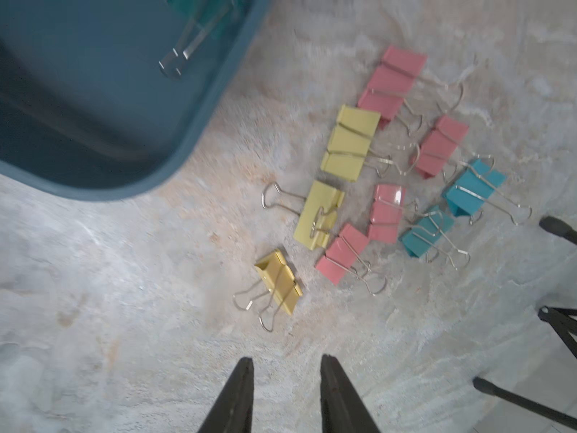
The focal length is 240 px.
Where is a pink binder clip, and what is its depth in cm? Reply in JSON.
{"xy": [390, 194], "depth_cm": 22.2}
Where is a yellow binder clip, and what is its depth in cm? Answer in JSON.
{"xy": [317, 215], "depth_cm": 20.1}
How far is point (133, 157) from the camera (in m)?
0.16
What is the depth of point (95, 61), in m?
0.14
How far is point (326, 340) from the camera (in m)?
0.27
